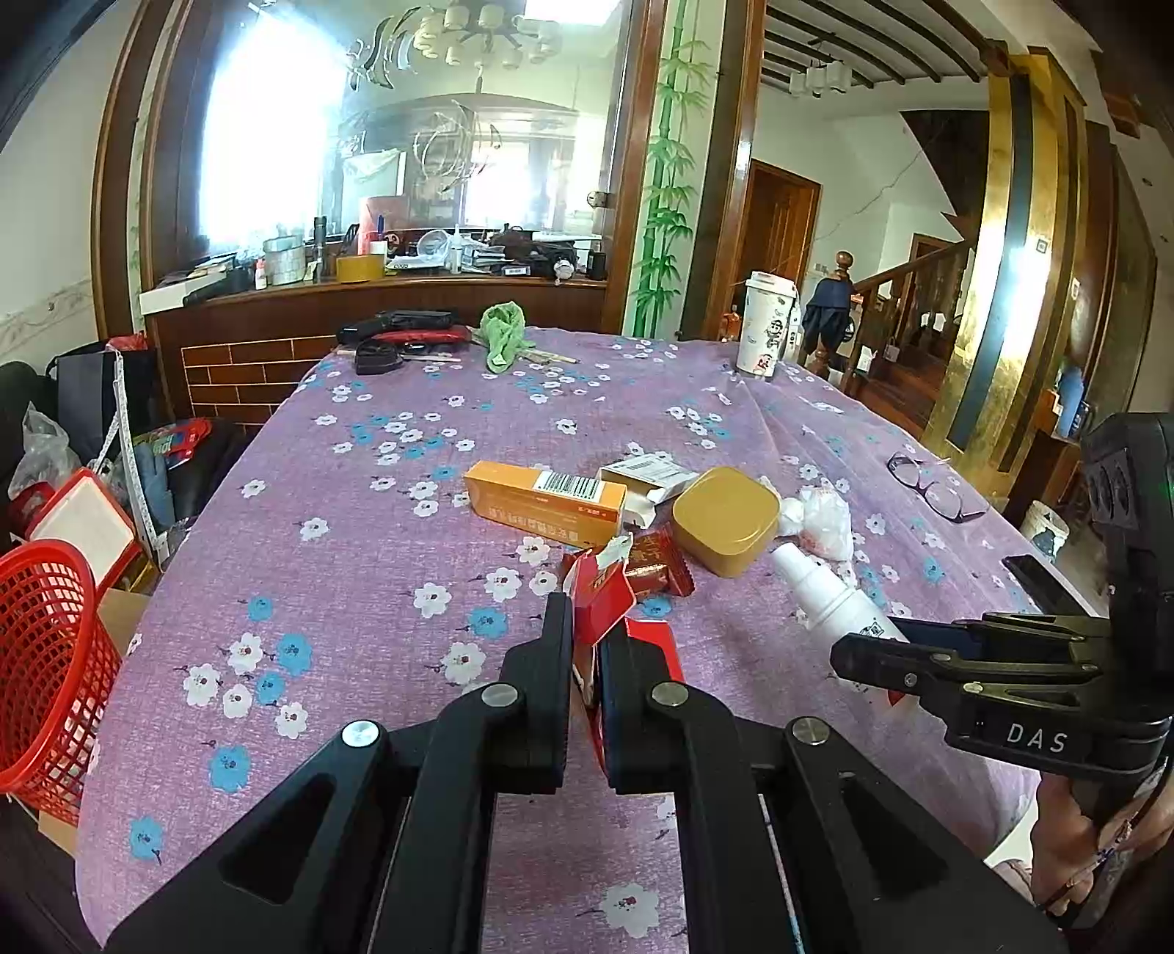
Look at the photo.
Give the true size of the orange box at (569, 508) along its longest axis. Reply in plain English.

around 10.4 centimetres

